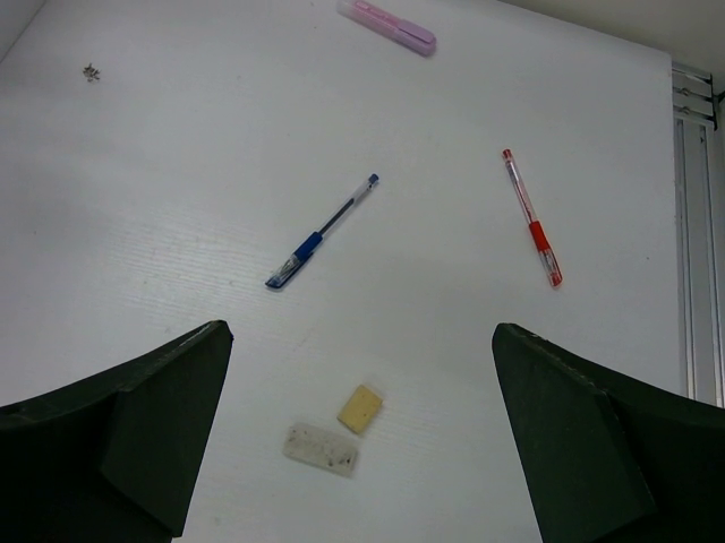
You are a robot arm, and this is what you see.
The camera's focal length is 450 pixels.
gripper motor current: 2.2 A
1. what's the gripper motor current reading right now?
the gripper motor current is 2.2 A.
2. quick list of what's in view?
blue pen, red pen, pink and purple highlighter, yellow block, whitish smudged block, small metallic cluster, metal rails, gripper fingers
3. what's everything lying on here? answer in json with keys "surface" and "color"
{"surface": "flat tabletop", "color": "white"}
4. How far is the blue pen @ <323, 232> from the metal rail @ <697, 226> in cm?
40.7
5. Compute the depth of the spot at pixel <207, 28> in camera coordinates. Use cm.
46.3
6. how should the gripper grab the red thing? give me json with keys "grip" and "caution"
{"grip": "close the fingers across its narrow width, near the middle", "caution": "squeeze gently, it's slim and could roll"}
